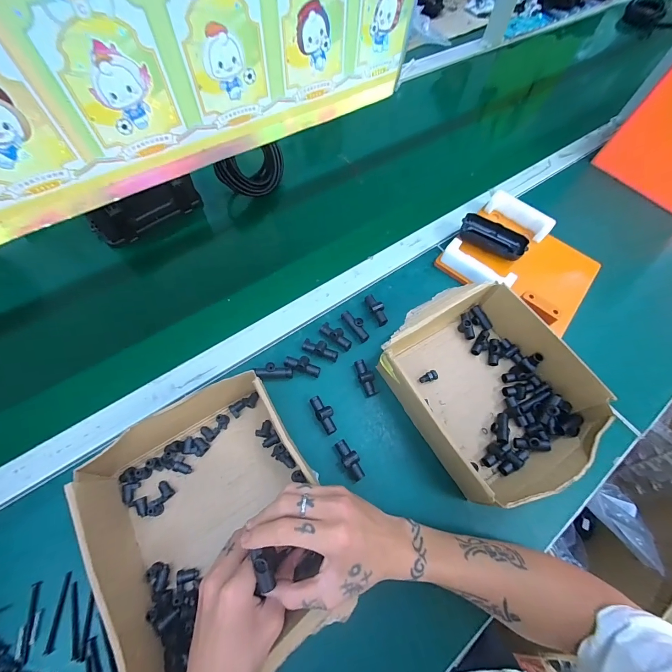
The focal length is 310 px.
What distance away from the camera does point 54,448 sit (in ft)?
1.21

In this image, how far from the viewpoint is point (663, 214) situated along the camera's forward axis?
619 mm

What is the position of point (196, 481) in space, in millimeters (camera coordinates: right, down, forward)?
(-160, 167, 361)

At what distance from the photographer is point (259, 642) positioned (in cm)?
25.8

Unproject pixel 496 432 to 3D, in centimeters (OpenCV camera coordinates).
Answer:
(20.9, 12.6, 40.9)

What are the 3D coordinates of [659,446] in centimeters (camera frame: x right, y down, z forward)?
(60.6, 20.7, 58.7)

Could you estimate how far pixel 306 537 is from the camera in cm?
24.1

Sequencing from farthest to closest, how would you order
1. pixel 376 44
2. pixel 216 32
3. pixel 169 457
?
1. pixel 169 457
2. pixel 376 44
3. pixel 216 32

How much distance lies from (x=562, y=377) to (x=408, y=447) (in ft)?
0.74

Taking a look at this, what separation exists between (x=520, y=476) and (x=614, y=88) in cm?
156.7

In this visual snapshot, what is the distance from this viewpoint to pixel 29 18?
0.465 ft

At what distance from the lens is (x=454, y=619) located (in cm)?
34.7

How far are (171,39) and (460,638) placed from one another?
565 millimetres

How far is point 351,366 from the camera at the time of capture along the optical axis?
44.5cm

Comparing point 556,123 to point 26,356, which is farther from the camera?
point 556,123

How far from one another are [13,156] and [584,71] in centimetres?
178.4

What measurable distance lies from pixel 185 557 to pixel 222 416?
0.15 metres

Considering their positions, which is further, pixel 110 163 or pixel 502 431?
pixel 502 431

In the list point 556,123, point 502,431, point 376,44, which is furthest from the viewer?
point 556,123

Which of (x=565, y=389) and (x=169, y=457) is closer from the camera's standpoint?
(x=169, y=457)

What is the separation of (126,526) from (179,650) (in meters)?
0.12

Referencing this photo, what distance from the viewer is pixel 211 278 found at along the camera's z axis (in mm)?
646

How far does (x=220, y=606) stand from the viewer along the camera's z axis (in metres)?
0.25
